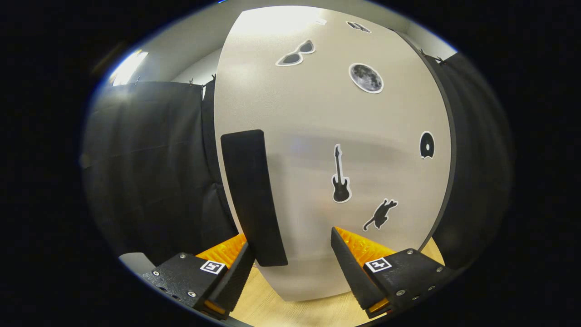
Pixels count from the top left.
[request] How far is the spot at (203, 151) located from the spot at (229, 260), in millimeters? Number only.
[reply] 983
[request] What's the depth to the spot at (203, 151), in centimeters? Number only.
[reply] 86.0
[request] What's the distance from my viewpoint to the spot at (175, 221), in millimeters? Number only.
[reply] 609
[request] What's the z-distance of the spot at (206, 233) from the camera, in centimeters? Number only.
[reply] 78.3
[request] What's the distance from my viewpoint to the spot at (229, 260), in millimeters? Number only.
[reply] 82
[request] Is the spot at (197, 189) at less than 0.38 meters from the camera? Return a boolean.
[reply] false
